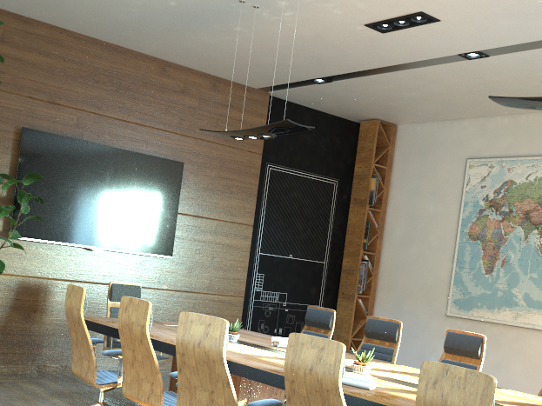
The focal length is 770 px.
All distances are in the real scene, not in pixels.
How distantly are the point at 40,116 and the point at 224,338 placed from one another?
4.83 meters

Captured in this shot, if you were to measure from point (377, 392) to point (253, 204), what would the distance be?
581cm

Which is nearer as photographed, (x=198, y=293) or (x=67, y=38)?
(x=67, y=38)

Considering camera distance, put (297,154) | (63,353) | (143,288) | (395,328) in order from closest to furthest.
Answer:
(395,328), (63,353), (143,288), (297,154)

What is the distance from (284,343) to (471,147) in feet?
16.3

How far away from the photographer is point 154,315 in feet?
29.8

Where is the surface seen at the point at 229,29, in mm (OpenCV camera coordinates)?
(-415, -1682, 7754)

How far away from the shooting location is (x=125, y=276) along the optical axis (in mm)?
8831

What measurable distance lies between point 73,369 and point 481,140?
629 cm

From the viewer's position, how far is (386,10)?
675 cm

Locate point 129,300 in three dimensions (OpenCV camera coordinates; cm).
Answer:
(-97, 67, 522)

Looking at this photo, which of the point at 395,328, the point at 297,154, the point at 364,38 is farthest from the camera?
the point at 297,154

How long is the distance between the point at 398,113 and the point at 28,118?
16.0 feet

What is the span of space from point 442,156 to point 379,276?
1878 millimetres

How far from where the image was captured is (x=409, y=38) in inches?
291

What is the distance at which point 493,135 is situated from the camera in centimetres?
1002

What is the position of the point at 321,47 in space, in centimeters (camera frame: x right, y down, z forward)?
(50, -155, 798)

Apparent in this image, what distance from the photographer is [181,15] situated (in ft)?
24.5

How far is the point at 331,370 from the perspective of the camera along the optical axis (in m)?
3.67

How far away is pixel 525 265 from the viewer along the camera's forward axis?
9.34 m

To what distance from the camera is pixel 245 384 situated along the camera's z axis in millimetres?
5934

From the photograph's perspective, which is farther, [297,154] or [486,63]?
[297,154]

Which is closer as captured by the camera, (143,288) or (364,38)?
(364,38)
